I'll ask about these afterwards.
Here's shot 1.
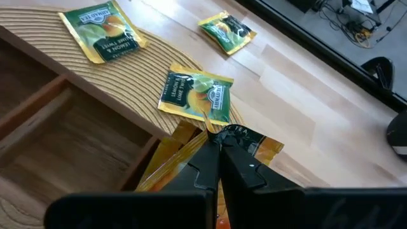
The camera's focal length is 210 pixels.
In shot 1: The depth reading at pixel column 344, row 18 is 2576 mm.
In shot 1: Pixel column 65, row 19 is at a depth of 218 mm.
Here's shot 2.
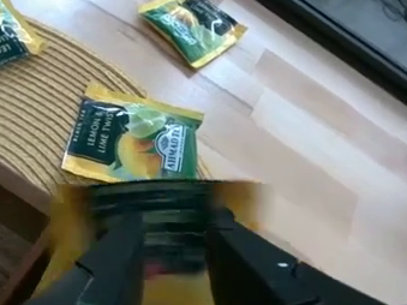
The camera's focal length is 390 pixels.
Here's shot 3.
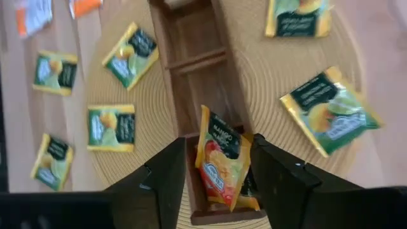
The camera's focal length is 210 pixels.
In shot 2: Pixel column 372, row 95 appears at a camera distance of 382 mm.
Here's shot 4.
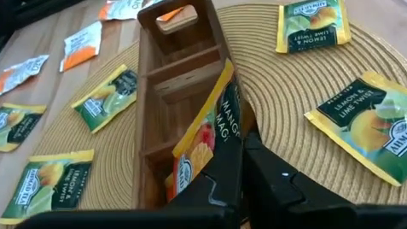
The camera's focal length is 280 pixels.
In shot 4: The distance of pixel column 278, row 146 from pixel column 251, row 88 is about 66 mm.
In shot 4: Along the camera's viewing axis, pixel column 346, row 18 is 244 mm out.
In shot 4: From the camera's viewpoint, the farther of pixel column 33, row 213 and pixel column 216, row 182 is pixel column 33, row 213.
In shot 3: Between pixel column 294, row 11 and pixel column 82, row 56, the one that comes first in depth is pixel column 294, row 11.
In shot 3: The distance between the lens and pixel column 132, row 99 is 292 mm.
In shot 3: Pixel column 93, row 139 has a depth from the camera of 299 mm.
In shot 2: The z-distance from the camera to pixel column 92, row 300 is 58 mm.
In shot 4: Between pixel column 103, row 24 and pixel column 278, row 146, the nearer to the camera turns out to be pixel column 278, row 146.
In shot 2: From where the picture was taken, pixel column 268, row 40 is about 355 mm away.
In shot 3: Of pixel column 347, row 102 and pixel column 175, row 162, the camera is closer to pixel column 175, row 162.
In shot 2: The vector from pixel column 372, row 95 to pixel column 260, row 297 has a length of 351 mm.
